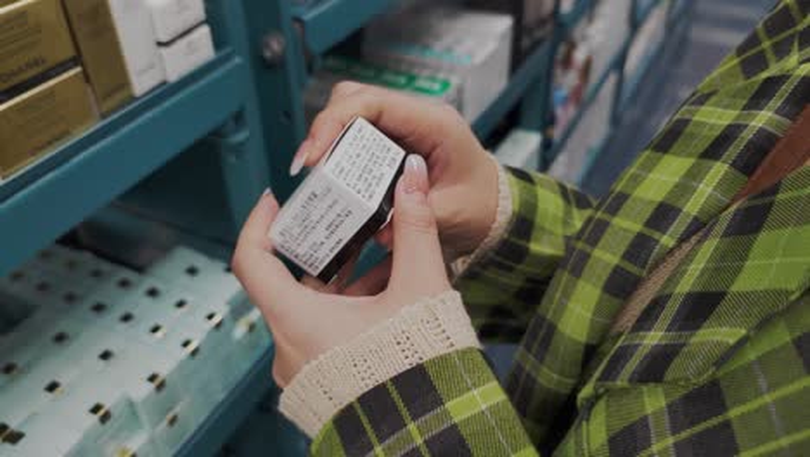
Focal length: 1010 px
how wide would u say the white box located at (x=449, y=49) is
Roughly is fine. Say it as you would aloud.
Twelve centimetres.
Give me the width of the product box located at (x=340, y=201), please. Roughly is fine. Say it as you would aloud.
Four centimetres.
farther from camera: the product box located at (x=340, y=201) or the white box located at (x=449, y=49)?
The white box.
How far would I have to move to get from the plaid sleeve located at (x=523, y=255) to the white box located at (x=449, y=49) in a straight line? Roughly is fine. Say it as you would aloud.
Twenty-six centimetres.
how far away is the plaid sleeve located at (x=523, y=255) from the camera in this shot
Roughly is fine. Say it as you would aloud.
Fifty-eight centimetres.
